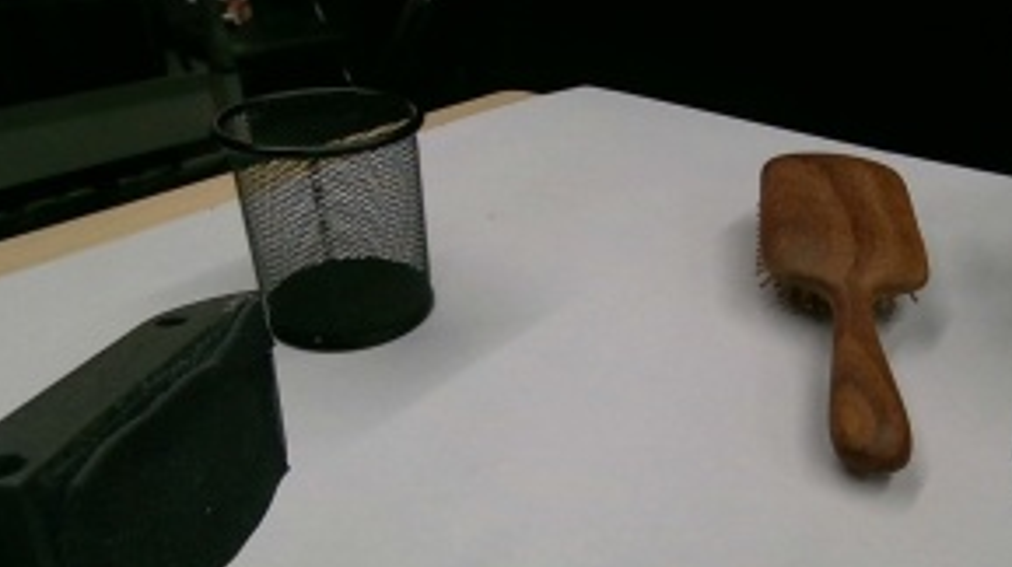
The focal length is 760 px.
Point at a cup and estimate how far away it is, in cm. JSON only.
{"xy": [327, 218], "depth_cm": 31.9}
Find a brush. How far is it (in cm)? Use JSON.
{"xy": [845, 278], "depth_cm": 35.7}
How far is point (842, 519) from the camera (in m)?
0.275
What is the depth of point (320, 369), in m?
0.342
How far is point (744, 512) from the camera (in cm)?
27.7
